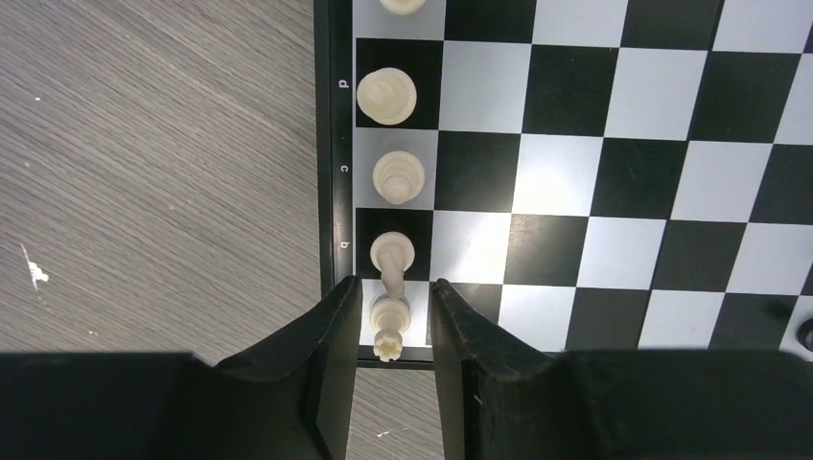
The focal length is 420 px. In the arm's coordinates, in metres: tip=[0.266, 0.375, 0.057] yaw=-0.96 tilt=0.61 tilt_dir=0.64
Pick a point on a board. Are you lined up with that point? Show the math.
Board: pixel (605, 131)
Spot straight below the gripper: (394, 268)
Error right in the image ≈ 0.080 m
Error up in the image ≈ 0.053 m
Image right, in the arm's axes = (cos(yaw), sin(yaw)) = (cos(-0.96), sin(-0.96)) = (0.574, -0.819)
Image up, in the arm's axes = (-sin(yaw), cos(yaw)) = (0.819, 0.574)
Move = error right × image right + error up × image up = 0.080 × (0.574, -0.819) + 0.053 × (0.819, 0.574) = (0.089, -0.035) m
New position = tip + move = (0.266, 0.375) + (0.089, -0.035) = (0.355, 0.340) m
Length of the move = √(0.089² + (-0.035)²) = 0.096 m
Lined up (within 0.02 m)? 0.096 ≥ 0.02, so no
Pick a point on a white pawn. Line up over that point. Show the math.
White pawn: pixel (399, 176)
Spot straight below the gripper: (394, 268)
Error right in the image ≈ 0.001 m
Error up in the image ≈ 0.037 m
Image right, in the arm's axes = (cos(yaw), sin(yaw)) = (cos(-0.96), sin(-0.96)) = (0.574, -0.819)
Image up, in the arm's axes = (-sin(yaw), cos(yaw)) = (0.819, 0.574)
Move = error right × image right + error up × image up = 0.001 × (0.574, -0.819) + 0.037 × (0.819, 0.574) = (0.031, 0.020) m
New position = tip + move = (0.266, 0.375) + (0.031, 0.020) = (0.297, 0.395) m
Length of the move = √(0.031² + 0.020²) = 0.037 m
Lined up to begin with (within 0.02 m)? 0.037 ≥ 0.02, so no
